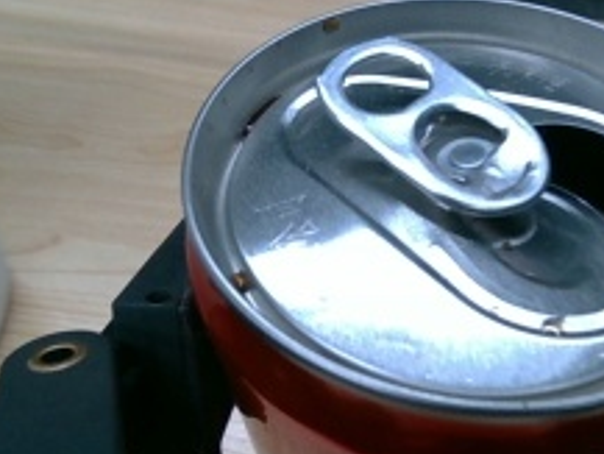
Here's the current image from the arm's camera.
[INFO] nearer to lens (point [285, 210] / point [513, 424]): Point [513, 424].
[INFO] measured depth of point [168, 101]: 32.2 cm.
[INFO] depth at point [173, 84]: 33.2 cm.
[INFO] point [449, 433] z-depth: 5.9 cm.
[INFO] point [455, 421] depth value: 5.8 cm.
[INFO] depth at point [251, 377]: 7.1 cm.
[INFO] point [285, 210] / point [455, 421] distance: 3.6 cm.
